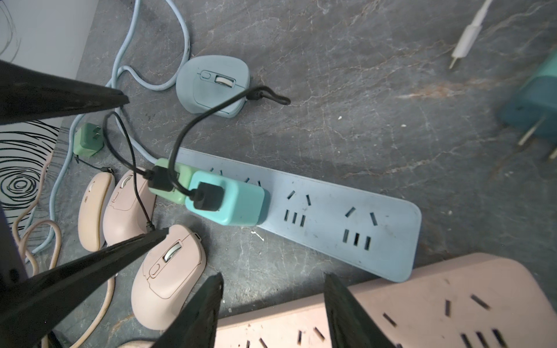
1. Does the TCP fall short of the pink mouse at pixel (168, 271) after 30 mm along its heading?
yes
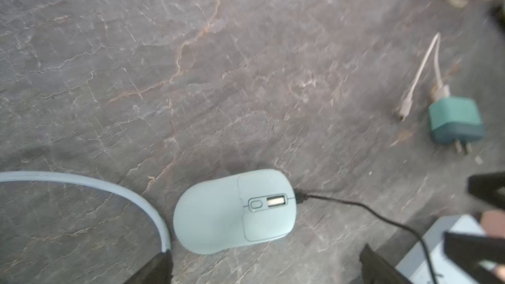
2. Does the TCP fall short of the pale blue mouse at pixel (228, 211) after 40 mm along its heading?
yes
